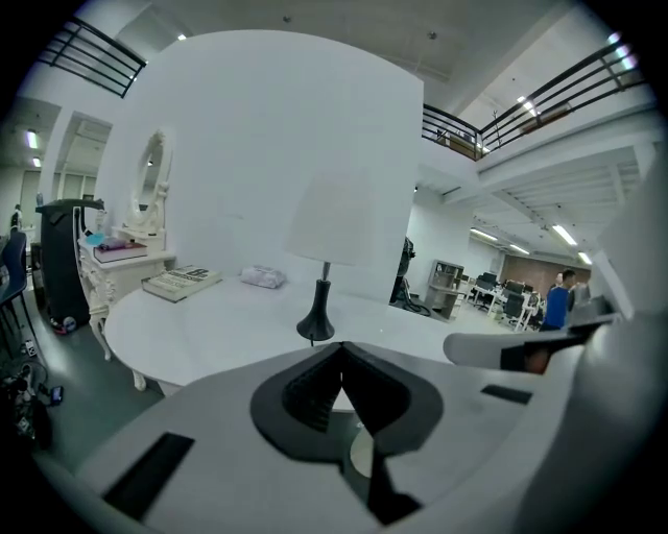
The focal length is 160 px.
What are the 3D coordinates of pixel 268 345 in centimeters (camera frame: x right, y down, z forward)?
(-14.5, 17.1, 30.4)

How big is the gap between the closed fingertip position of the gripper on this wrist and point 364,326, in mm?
384

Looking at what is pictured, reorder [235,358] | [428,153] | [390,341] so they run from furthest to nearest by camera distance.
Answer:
[428,153], [390,341], [235,358]

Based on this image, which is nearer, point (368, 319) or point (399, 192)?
point (368, 319)

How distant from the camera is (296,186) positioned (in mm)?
645

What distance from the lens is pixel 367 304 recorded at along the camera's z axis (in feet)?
2.142

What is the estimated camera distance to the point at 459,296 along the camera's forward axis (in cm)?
318.7

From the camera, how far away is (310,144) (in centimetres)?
60.7

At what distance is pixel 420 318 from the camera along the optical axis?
58.6cm

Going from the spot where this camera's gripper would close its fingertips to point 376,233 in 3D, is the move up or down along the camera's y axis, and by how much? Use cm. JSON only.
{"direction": "up", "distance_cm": 20.1}

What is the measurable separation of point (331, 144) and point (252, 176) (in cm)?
39.8

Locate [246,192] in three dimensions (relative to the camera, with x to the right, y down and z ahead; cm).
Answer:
(-42.5, -35.4, 65.3)

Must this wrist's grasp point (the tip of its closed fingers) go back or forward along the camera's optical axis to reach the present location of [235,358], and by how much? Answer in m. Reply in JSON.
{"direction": "forward", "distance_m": 0.133}

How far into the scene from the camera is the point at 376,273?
70.4cm

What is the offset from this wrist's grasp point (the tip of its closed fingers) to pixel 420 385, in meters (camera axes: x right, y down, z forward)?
(0.026, -0.005, -0.059)

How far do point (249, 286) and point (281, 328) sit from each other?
1.008 feet

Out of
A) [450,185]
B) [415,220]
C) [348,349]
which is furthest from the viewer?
[415,220]

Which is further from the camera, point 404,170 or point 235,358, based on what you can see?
point 404,170

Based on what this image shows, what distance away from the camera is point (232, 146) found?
61.0 centimetres

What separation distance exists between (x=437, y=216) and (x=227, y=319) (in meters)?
4.082

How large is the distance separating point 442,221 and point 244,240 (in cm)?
394.9

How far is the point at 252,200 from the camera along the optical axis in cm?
65.9

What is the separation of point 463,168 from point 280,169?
2.897m

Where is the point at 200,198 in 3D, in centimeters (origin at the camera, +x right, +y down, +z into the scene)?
(-73.2, -36.8, 66.1)

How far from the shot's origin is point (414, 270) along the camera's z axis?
3428 mm

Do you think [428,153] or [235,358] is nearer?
[235,358]

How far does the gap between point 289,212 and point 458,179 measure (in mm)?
2830
